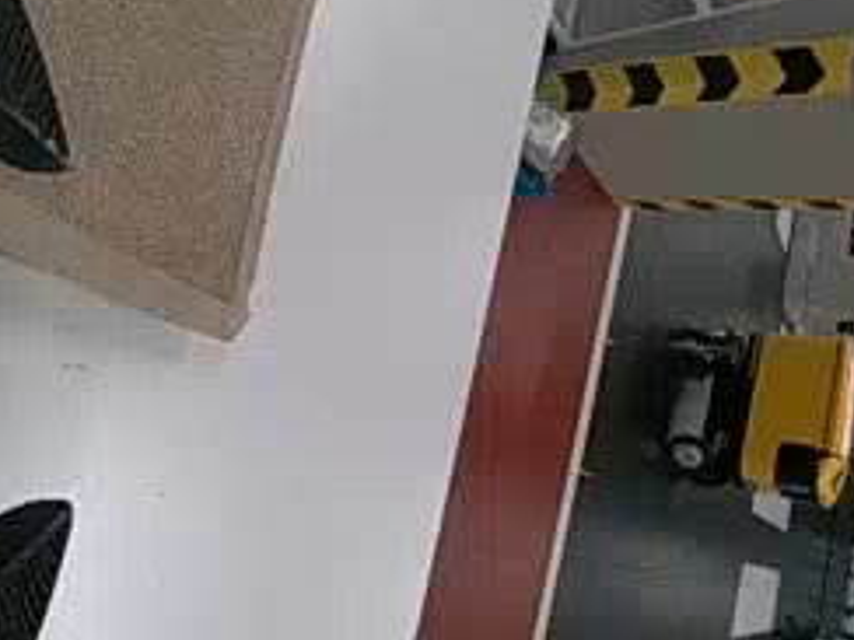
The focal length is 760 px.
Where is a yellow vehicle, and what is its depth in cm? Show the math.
Position in the image: (761, 431)
Endpoints: (758, 486), (768, 336)
Size in pixels = √((768 − 758)² + (486 − 336)²) = 150 px
Physical size ≈ 70.9 cm
Depth = focal length × physical size ÷ size in pixels = 760 × 70.9 ÷ 150 = 359.2 cm
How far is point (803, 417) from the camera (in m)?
3.388
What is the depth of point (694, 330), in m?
3.856
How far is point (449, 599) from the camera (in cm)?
223.1
